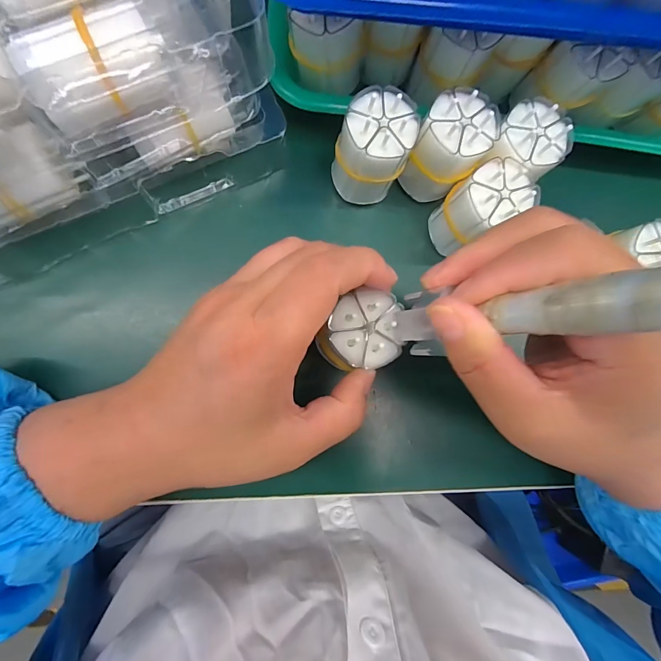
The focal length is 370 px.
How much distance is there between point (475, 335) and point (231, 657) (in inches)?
6.94

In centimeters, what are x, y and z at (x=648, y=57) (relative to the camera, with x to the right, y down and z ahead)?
(17.5, -15.0, 20.2)

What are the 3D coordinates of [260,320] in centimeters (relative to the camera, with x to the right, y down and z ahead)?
(-2.6, -0.4, 13.7)

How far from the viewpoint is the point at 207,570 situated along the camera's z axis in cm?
22.4

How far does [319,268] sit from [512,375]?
81 millimetres

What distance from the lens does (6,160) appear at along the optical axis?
16.9 cm

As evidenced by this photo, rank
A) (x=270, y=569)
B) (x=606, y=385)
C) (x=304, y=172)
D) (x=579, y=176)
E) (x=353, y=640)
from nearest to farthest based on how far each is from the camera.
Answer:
(x=606, y=385)
(x=353, y=640)
(x=270, y=569)
(x=304, y=172)
(x=579, y=176)

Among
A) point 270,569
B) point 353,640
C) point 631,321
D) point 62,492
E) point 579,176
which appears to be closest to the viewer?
point 631,321

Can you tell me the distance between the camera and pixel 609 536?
217 mm

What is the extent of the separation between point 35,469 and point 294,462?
4.12 inches

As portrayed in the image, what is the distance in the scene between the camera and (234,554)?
0.255 metres

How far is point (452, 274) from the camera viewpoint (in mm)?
151

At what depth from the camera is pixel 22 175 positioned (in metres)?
0.178

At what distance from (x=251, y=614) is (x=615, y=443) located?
0.597ft

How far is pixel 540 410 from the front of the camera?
5.30 inches

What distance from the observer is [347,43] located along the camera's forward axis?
0.198m

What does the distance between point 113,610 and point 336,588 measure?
158 mm

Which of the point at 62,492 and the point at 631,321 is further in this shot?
the point at 62,492

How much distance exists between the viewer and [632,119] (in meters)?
0.247

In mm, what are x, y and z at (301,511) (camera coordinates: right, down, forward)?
(-24, 145, 295)

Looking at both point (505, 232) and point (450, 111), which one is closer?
point (505, 232)

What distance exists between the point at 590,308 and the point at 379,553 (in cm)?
21.4
